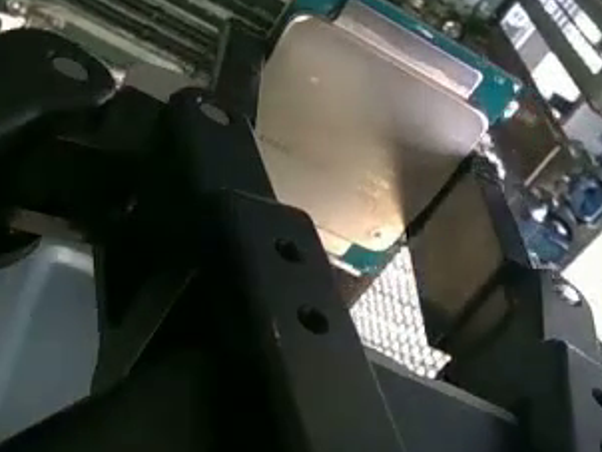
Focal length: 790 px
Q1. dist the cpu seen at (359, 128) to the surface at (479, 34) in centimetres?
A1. 24.3 centimetres.

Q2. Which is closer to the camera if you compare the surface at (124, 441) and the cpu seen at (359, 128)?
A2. The surface at (124, 441).

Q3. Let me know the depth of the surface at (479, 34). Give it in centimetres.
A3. 36.5 centimetres.

